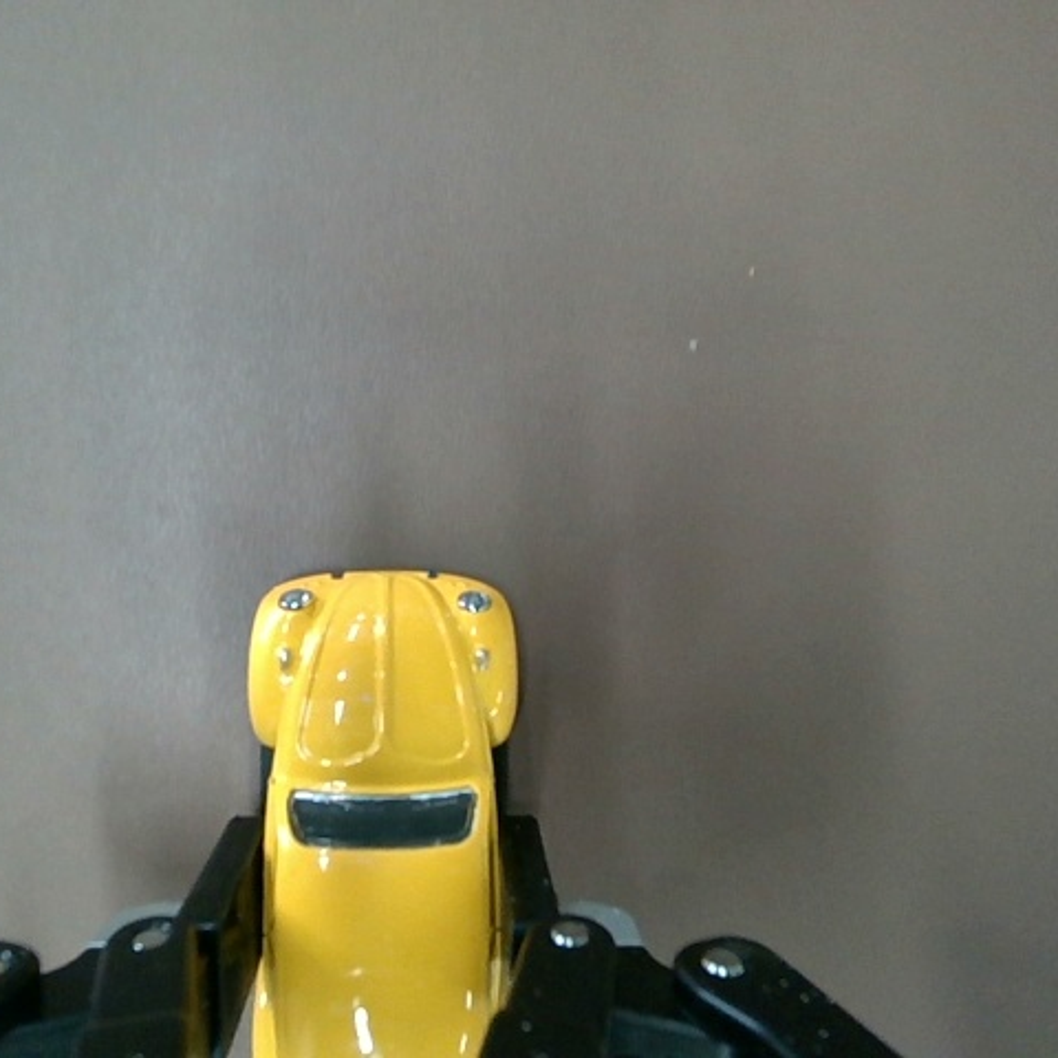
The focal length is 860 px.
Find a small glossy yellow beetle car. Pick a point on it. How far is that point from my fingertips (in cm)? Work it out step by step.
Where the fingertips would meet: at (380, 861), depth ≈ 16.4 cm
Small glossy yellow beetle car: at (380, 827), depth ≈ 13.4 cm
Ahead = object depth - fingertip depth = 13.4 - 16.4 = -3.0 cm
Right of the fingertips ≈ 0.2 cm
Down from the fingertips ≈ -1.7 cm
Total distance = √(ahead² + right² + down²) = √((-3.0)² + 0.2² + (-1.7)²) = 3.5 cm
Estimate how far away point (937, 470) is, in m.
0.169
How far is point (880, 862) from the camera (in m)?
0.169
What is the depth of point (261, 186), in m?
0.164
